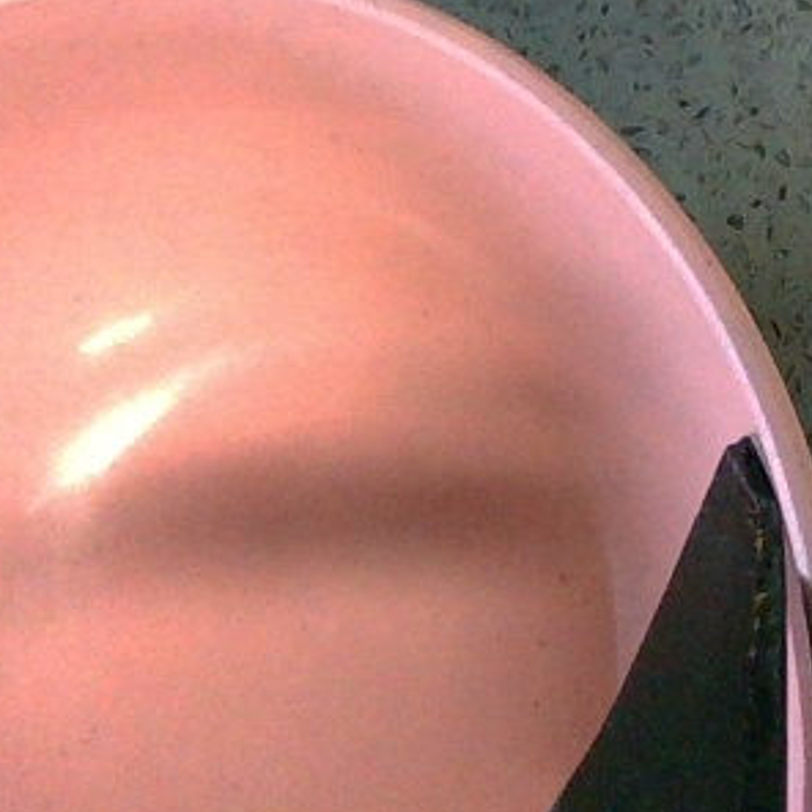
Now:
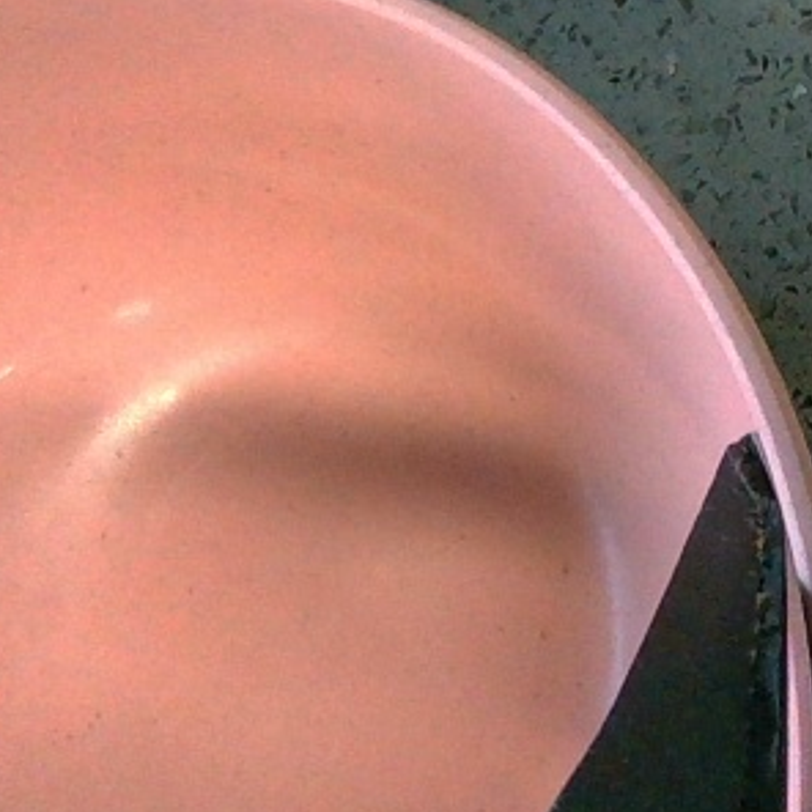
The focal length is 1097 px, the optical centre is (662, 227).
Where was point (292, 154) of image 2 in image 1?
moved
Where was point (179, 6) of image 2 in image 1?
moved
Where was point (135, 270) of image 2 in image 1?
moved
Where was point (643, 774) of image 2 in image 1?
on the gripper
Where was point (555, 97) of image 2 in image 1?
moved
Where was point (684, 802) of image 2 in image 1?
on the gripper
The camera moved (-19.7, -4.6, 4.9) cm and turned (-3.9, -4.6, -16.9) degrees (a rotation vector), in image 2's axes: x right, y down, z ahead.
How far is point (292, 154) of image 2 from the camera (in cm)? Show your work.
Match in image 1: it moved, so can't triangulate
Estimated depth ≈ 12.1 cm
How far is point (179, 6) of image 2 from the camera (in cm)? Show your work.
Match in image 1: it moved, so can't triangulate
Estimated depth ≈ 9.9 cm
